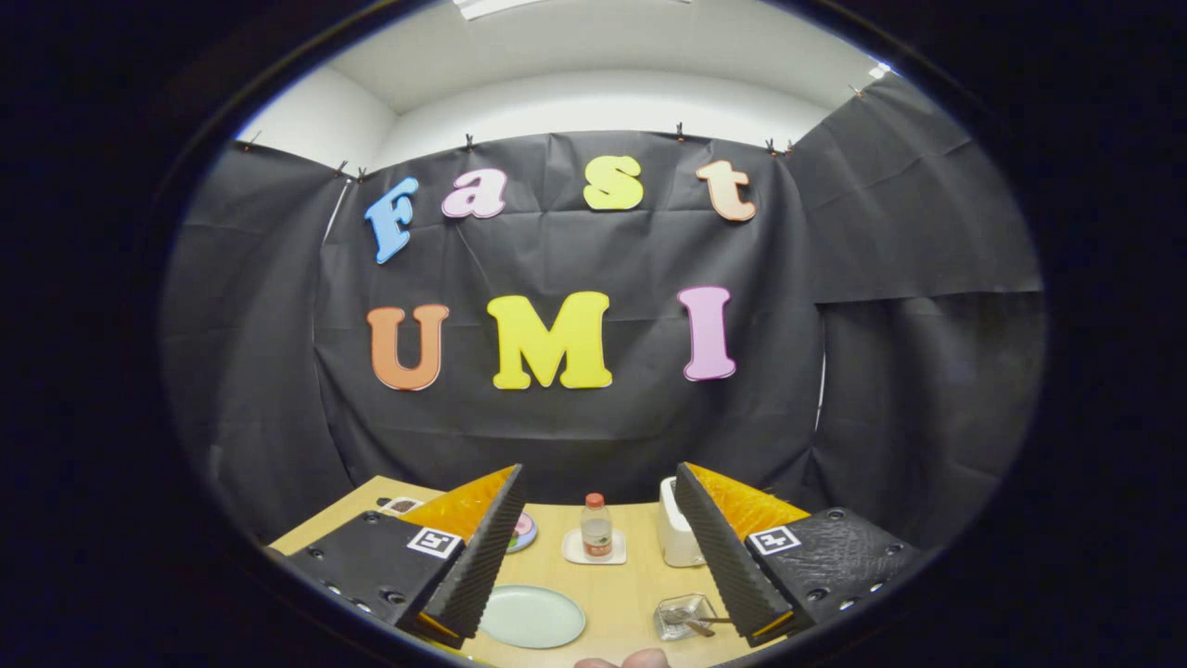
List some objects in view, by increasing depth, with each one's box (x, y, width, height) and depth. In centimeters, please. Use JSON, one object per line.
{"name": "white plastic container", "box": [657, 476, 48, 91], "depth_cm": 38.7}
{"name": "clear plastic bottle", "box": [581, 493, 32, 67], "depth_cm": 41.9}
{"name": "white tray", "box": [561, 529, 66, 36], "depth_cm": 48.9}
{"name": "colorful round plate", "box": [507, 512, 30, 41], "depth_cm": 54.0}
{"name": "orange letter", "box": [367, 304, 82, 87], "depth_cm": 77.2}
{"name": "blue letter", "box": [364, 176, 54, 87], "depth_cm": 77.7}
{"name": "yellow letter", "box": [488, 291, 124, 99], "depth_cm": 80.4}
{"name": "purple letter", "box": [678, 286, 58, 95], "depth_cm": 80.8}
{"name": "black curtain", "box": [314, 132, 508, 372], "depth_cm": 83.0}
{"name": "yellow letter", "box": [583, 156, 61, 54], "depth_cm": 84.1}
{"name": "orange letter", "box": [696, 161, 61, 61], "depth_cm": 85.1}

